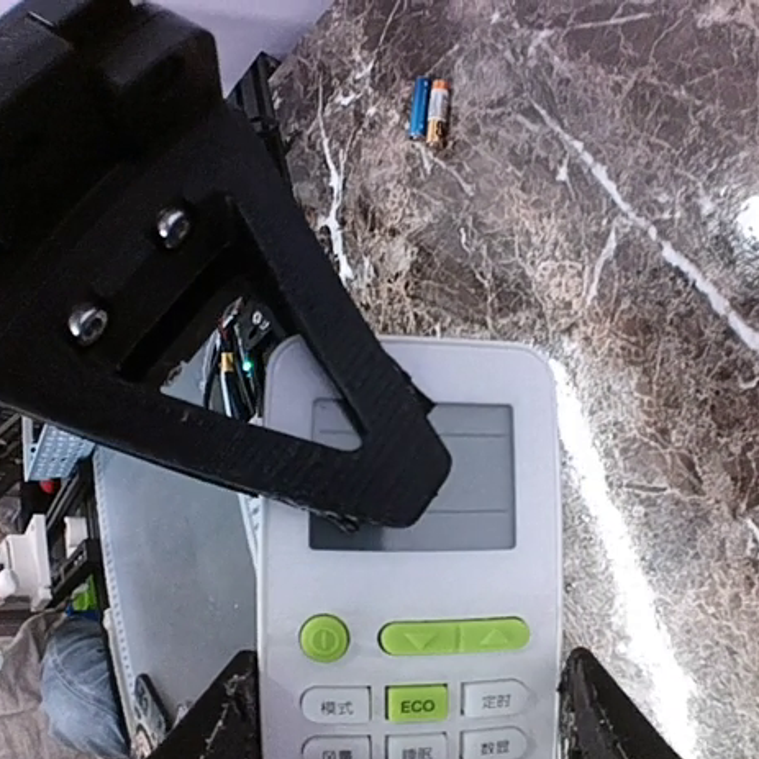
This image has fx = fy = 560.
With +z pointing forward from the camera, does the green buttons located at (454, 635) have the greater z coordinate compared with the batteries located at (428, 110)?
no
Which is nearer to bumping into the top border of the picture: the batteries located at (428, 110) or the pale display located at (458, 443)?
the batteries
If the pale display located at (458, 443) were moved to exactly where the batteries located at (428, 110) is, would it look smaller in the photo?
yes
